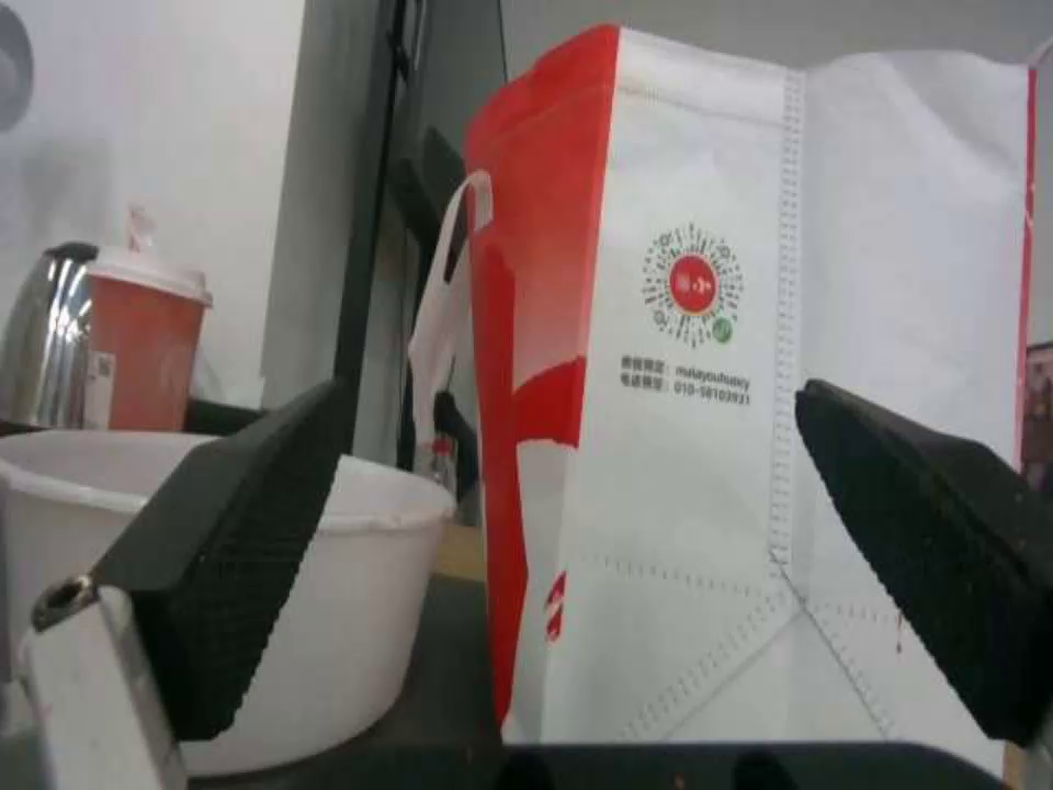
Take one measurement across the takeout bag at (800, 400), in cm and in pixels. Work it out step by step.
Physical span ~ 28.4 cm
Edge pixels: (477, 383), (1020, 413)
Span in pixels = sqrt((1020 - 477)**2 + (413 - 383)**2) = 544 px
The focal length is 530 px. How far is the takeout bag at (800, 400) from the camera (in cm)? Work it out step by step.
Distance from the camera = focal length * physical span / span in pixels = 530 * 28.4 / 544 = 27.7 cm
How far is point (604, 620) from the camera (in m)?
0.264
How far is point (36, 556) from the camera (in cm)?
23.2
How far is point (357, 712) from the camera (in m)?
0.289
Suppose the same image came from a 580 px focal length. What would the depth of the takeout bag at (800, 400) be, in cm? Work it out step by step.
Distance from the camera = focal length * physical span / span in pixels = 580 * 28.4 / 544 = 30.3 cm
